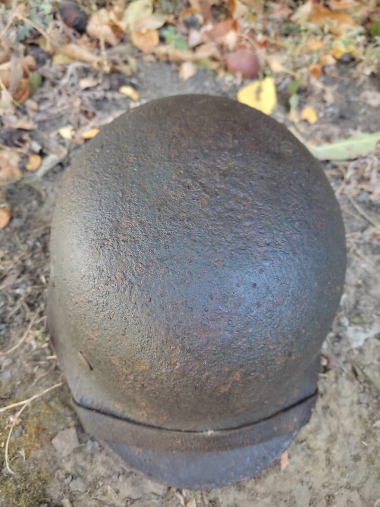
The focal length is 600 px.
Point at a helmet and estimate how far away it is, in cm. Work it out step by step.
Position in the image: (193, 286)
Edge pixels: (190, 487), (199, 95)
Size in pixels = sqrt((199 - 190)**2 + (487 - 95)**2) = 392 px
Physical size ~ 27.8 cm
Distance = focal length * physical size / size in pixels = 600 * 27.8 / 392 = 42.6 cm
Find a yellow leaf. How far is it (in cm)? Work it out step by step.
Position in the image: (259, 95)
Edge pixels: (237, 95), (276, 95)
Size in pixels = 276 - 237 = 39 px
Physical size ~ 4.4 cm
Distance = focal length * physical size / size in pixels = 600 * 4.4 / 39 = 67.7 cm
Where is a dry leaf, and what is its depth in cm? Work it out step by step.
Position in the image: (79, 54)
Edge pixels: (60, 46), (100, 61)
Size in pixels = sqrt((100 - 60)**2 + (61 - 46)**2) = 43 px
Physical size ~ 4.8 cm
Distance = focal length * physical size / size in pixels = 600 * 4.8 / 43 = 67.0 cm
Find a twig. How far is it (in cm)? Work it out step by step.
Position in the image: (16, 418)
Edge pixels: (5, 468), (61, 382)
Size in pixels = sqrt((61 - 5)**2 + (468 - 382)**2) = 103 px
Physical size ~ 8.9 cm
Distance = focal length * physical size / size in pixels = 600 * 8.9 / 103 = 51.8 cm
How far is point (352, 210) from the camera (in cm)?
65.1
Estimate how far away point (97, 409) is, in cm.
49.9
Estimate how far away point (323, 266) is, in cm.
43.3
